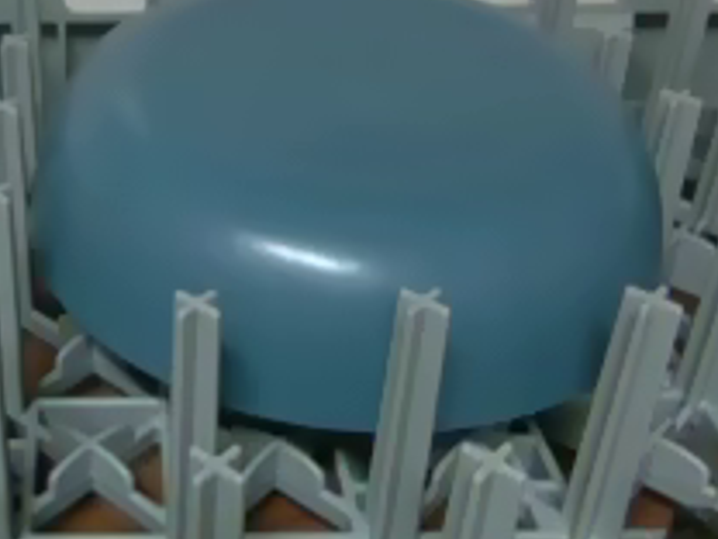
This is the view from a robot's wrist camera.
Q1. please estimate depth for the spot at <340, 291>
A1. 11.4 in.

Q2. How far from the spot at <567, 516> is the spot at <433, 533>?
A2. 1.4 in.

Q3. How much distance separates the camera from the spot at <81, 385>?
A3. 14.1 in.

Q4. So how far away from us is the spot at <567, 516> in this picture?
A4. 12.8 in.

